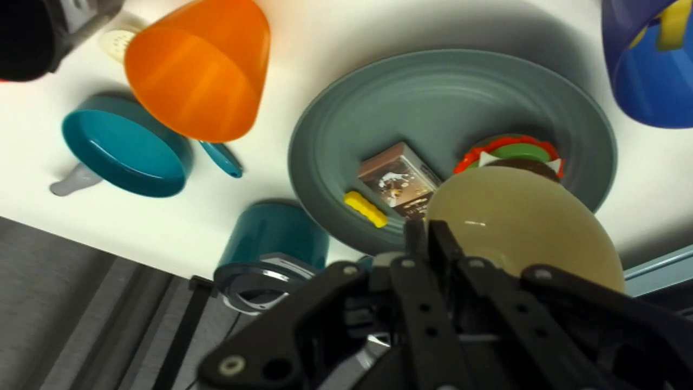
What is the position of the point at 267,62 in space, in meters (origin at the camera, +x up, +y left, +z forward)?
(0.088, 0.053, 0.260)

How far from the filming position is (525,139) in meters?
0.289

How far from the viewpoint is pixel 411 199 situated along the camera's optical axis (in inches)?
13.60

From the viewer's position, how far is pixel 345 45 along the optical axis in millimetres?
283

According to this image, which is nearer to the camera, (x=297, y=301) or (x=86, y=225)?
(x=297, y=301)

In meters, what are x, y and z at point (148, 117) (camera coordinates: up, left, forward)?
(0.067, 0.171, 0.341)

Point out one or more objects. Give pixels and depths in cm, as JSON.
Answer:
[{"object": "blue cup", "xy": [655, 97], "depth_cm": 21.2}, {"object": "cream bowl", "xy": [531, 221], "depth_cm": 18.4}]

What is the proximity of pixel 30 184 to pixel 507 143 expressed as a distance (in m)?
0.545

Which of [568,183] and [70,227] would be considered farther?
[70,227]

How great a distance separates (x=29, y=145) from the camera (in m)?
0.429

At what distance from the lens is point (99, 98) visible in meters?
0.344

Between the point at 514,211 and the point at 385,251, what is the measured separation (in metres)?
0.231

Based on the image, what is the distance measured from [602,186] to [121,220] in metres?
0.535

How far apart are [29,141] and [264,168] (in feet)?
0.854

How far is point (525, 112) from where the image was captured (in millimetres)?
289

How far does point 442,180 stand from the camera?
35.3 cm

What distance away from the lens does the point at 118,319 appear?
923 millimetres

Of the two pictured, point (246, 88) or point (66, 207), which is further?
point (66, 207)
